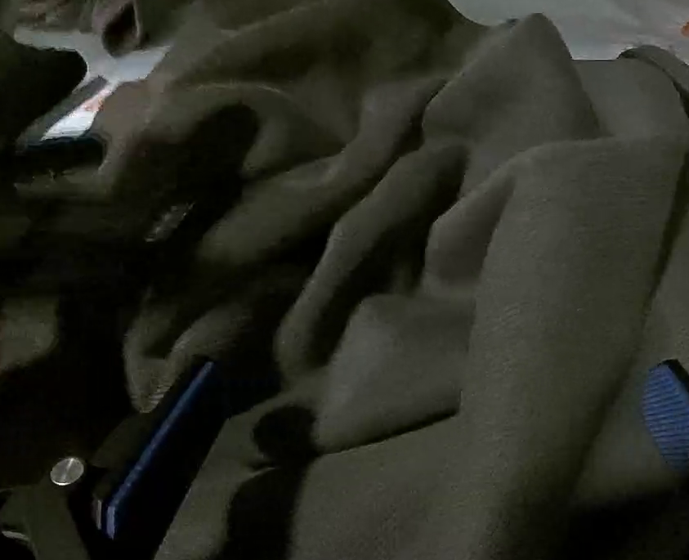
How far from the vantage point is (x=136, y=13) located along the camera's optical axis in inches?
17.83

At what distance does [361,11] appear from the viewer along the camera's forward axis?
252mm

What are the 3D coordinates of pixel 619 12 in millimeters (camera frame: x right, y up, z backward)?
(234, 234, -349)

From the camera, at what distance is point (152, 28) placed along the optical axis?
47.3cm

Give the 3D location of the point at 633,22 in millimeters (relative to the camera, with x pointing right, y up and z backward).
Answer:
(241, 220, -339)

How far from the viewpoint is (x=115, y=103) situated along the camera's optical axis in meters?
0.27

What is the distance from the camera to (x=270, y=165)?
0.19 meters

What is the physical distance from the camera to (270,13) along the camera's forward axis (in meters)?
0.38

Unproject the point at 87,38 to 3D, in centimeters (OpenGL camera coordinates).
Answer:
(-31.9, 27.0, -49.6)

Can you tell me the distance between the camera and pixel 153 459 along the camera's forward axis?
0.08 m

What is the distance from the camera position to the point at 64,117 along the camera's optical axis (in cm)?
36.7

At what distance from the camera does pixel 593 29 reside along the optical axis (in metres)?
0.33
